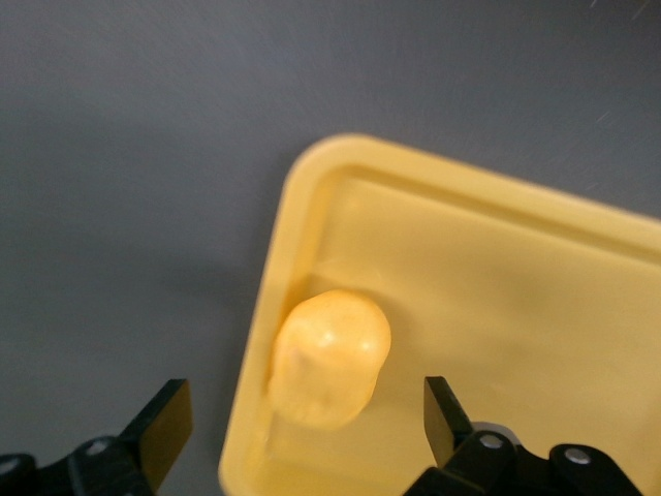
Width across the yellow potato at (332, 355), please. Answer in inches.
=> About 2.4 inches.
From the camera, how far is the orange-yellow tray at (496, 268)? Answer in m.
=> Its depth is about 0.238 metres.
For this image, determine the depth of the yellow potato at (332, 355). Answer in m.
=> It's roughly 0.207 metres from the lens.
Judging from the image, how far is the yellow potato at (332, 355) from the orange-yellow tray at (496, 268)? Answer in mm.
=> Roughly 112 millimetres in a straight line.
